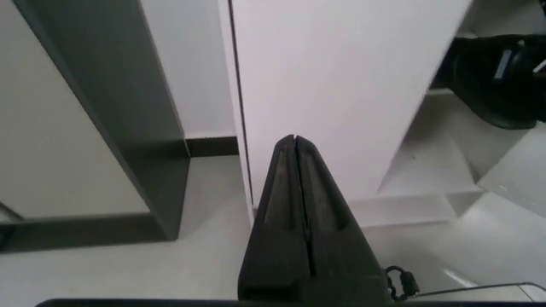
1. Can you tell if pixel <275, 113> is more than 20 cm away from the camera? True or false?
true
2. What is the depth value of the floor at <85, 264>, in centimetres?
about 62.5 cm
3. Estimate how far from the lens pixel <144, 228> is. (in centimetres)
about 65.8 cm
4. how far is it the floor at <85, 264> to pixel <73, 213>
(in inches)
about 6.4 in
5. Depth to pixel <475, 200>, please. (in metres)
about 0.603 m
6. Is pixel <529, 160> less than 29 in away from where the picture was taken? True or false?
true
